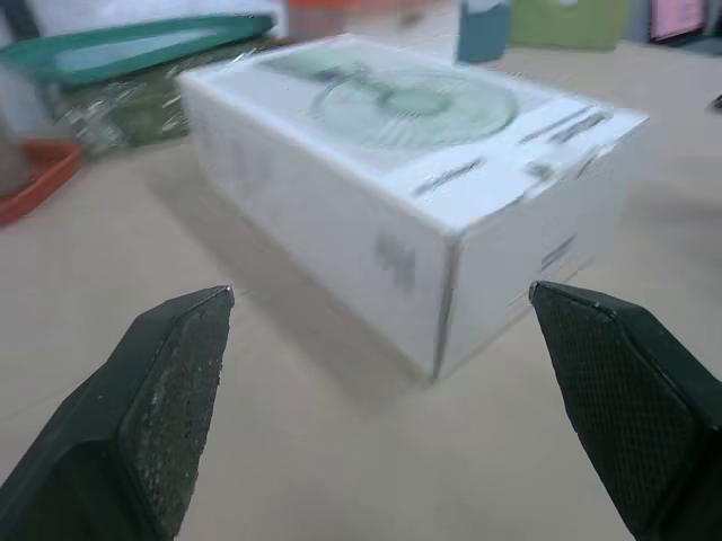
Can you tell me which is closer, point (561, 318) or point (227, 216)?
point (561, 318)

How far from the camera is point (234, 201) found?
1.039ft

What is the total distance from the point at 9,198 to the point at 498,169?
0.354 meters

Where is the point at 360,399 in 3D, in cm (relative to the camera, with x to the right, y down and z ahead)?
(-0.1, 5.6, 19.2)

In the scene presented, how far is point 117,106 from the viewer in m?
0.382

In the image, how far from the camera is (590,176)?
198mm

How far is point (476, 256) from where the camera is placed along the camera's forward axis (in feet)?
0.538

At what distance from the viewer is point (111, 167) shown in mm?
370

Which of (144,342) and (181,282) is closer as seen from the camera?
(144,342)

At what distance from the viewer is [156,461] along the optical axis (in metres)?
0.062

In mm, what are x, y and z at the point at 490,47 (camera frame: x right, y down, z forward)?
(159, -279, 557)

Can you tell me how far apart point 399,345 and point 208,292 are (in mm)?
131

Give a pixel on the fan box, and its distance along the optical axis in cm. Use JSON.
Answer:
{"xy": [406, 193], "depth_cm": 16.9}

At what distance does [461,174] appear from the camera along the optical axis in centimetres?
18.0

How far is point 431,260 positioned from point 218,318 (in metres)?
0.091

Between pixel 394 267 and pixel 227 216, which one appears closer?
pixel 394 267

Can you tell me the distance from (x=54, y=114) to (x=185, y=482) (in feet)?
1.506

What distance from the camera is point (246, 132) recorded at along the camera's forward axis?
25.0cm
